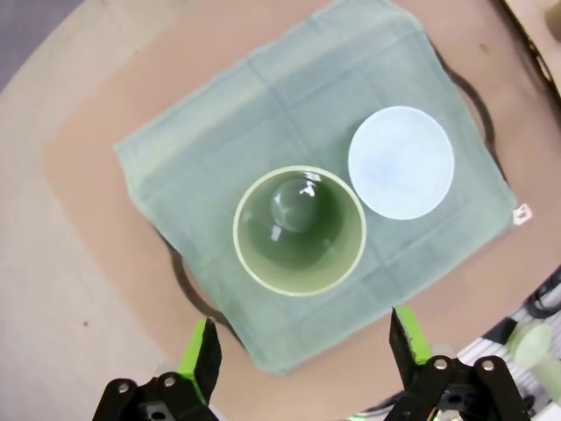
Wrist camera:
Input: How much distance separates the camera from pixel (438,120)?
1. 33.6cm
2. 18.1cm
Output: 1
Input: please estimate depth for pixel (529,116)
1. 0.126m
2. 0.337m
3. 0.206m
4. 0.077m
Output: 2
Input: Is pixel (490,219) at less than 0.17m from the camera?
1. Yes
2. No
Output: 2
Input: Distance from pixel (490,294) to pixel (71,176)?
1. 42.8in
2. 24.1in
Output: 2
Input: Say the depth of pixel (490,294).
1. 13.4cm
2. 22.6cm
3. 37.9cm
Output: 3
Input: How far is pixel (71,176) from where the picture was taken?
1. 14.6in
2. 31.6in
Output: 1
